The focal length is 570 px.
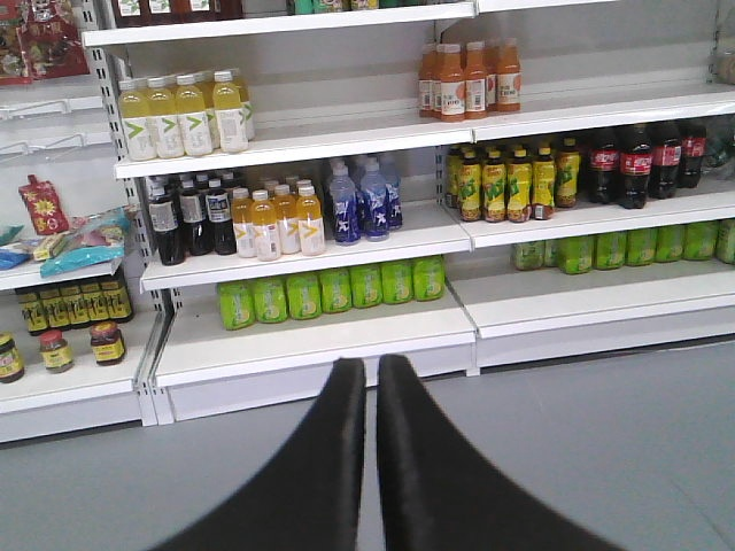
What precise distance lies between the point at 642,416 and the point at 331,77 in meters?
1.25

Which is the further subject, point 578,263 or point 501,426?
point 578,263

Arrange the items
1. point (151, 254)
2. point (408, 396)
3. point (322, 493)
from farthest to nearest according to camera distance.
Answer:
point (151, 254) → point (408, 396) → point (322, 493)

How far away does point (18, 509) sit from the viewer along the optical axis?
53.80 inches

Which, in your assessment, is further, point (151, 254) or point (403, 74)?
point (403, 74)

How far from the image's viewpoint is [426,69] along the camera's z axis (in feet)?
5.34

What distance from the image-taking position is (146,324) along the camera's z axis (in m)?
1.68

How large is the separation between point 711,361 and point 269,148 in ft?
4.35

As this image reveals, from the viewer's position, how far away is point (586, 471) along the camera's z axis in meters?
1.31

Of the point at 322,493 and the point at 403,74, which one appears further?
the point at 403,74

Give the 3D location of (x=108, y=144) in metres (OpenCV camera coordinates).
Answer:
(-0.746, -0.331, 1.664)

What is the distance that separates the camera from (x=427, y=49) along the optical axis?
5.335 feet

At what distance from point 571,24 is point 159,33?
1184mm

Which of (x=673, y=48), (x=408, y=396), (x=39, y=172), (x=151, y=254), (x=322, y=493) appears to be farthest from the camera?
(x=673, y=48)

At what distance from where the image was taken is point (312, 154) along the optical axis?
1.42 meters

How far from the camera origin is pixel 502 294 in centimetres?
167.8

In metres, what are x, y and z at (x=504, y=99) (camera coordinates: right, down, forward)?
(0.396, -0.453, 1.628)

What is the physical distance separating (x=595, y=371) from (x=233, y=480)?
99.6cm

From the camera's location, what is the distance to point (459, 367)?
1574 mm

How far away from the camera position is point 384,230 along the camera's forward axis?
4.953 ft

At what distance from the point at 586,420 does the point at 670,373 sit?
0.31m

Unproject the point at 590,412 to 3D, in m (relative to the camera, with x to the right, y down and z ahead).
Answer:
(0.572, 0.394, 1.454)

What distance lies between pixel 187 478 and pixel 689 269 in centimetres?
161.7
